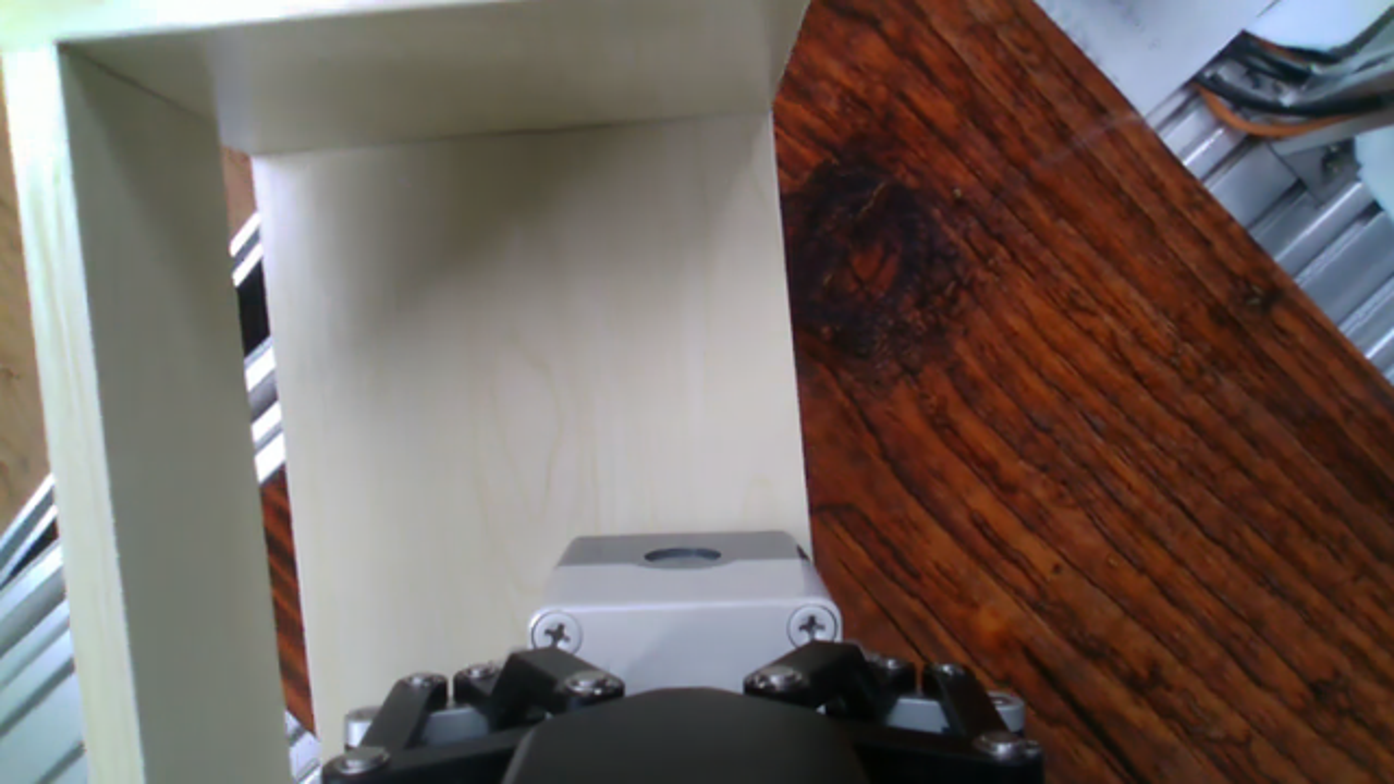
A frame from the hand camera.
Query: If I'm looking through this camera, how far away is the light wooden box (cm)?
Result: Approximately 31.4 cm
